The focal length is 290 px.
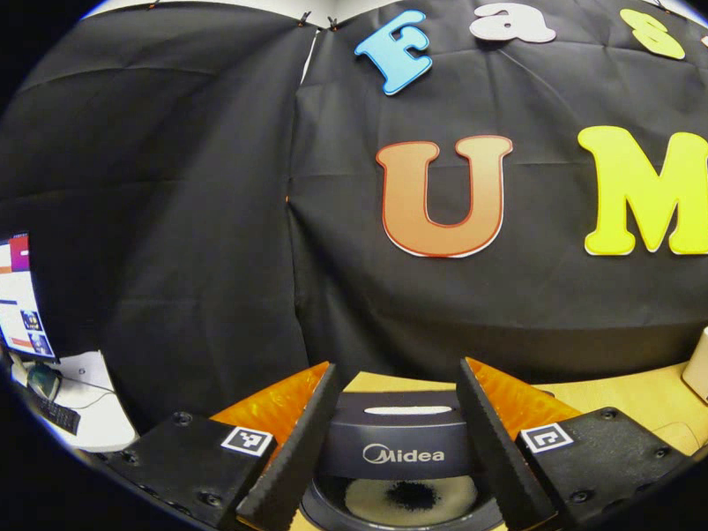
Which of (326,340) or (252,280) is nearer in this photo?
(252,280)

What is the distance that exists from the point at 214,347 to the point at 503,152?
0.881m

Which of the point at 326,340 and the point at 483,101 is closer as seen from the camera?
the point at 483,101

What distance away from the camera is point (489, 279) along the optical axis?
20.48 inches

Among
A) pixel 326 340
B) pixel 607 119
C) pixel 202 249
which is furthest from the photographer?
pixel 326 340

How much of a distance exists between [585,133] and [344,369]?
35.56 inches

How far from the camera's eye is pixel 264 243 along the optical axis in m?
0.732

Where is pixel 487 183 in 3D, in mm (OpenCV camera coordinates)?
(272, -194, 509)

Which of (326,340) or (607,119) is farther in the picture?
(326,340)

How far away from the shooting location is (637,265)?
0.328m

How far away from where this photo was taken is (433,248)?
0.580 m

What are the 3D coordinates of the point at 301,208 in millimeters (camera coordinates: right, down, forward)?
(-146, -170, 732)

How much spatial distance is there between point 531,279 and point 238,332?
2.363ft

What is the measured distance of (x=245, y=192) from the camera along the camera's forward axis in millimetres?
691

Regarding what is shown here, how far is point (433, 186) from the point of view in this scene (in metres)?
0.581

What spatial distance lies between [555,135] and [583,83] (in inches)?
6.74

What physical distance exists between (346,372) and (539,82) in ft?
3.238

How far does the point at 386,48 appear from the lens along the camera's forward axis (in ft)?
1.897

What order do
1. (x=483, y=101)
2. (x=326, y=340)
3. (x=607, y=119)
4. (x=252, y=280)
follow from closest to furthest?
(x=607, y=119)
(x=483, y=101)
(x=252, y=280)
(x=326, y=340)

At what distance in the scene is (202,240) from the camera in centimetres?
63.8

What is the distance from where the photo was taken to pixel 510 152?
46.7 centimetres

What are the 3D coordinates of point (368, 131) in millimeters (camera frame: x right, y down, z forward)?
(25, -398, 662)

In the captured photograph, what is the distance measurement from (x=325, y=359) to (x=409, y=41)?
1078 millimetres
